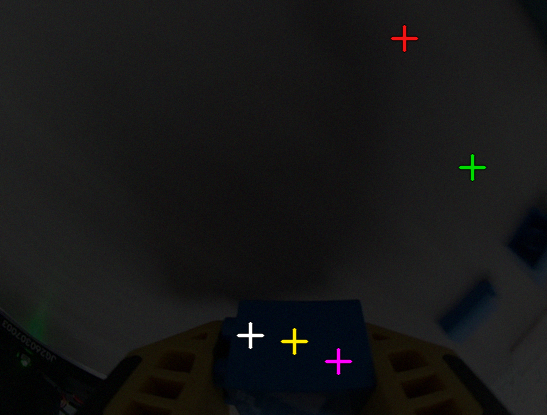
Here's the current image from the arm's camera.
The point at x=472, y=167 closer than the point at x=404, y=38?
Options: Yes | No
No
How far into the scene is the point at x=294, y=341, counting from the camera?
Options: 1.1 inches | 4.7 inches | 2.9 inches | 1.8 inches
2.9 inches
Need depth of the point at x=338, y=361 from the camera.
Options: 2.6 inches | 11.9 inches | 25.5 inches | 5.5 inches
2.6 inches
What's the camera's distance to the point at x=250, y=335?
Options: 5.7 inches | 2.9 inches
2.9 inches
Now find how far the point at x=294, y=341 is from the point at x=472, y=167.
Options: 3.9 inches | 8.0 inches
3.9 inches
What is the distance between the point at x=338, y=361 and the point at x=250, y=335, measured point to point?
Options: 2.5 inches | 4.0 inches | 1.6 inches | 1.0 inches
1.0 inches
